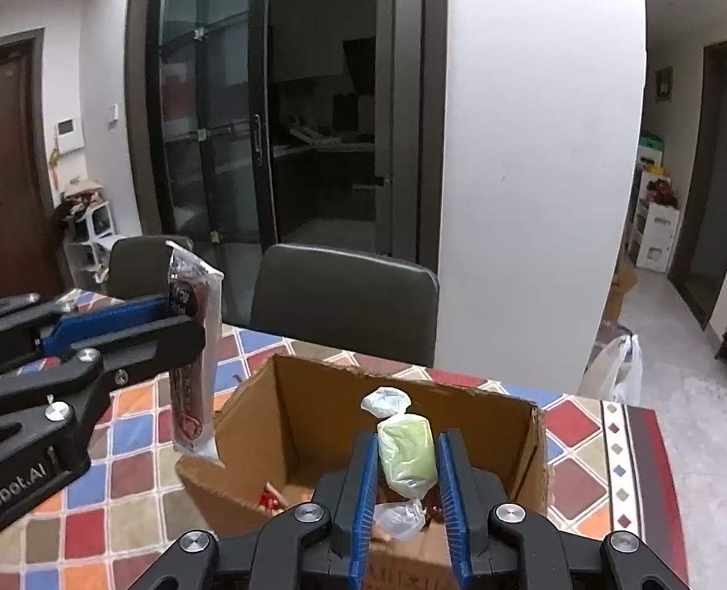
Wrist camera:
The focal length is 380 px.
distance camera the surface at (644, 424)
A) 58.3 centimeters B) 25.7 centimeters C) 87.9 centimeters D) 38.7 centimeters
D
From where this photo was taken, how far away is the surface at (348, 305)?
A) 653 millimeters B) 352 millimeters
A
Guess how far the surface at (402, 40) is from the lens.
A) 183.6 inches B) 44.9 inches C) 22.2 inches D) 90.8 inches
B
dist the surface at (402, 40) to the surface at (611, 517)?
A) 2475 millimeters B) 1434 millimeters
B
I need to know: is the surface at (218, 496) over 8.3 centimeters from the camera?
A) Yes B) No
A
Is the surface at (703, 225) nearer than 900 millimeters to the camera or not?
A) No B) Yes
A
